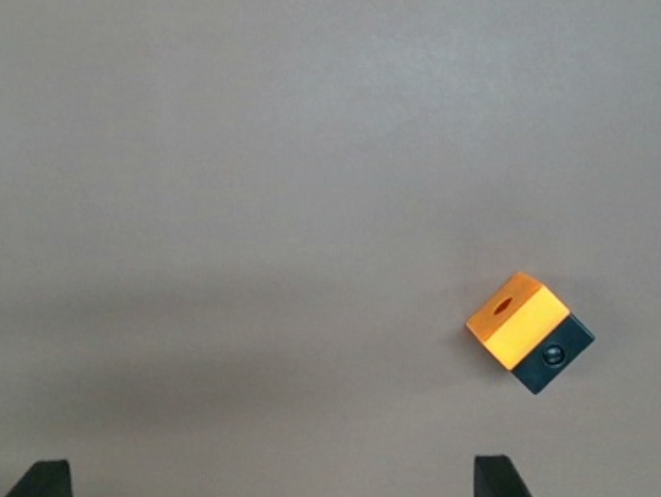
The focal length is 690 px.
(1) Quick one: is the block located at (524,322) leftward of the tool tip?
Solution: No.
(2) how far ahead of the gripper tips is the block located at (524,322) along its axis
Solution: ~39.9 centimetres.
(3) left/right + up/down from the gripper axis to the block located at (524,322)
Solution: Right 18.6 centimetres; down 7.4 centimetres.
